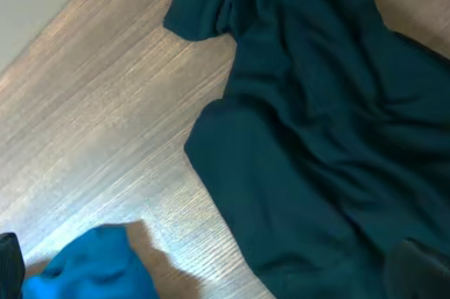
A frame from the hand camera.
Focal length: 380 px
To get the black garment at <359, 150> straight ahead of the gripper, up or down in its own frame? down
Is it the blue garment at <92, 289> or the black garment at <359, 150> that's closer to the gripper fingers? black garment
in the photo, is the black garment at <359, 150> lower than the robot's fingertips no
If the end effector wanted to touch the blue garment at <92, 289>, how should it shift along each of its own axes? left 4.5 inches, down 9.0 inches, forward 7.3 inches
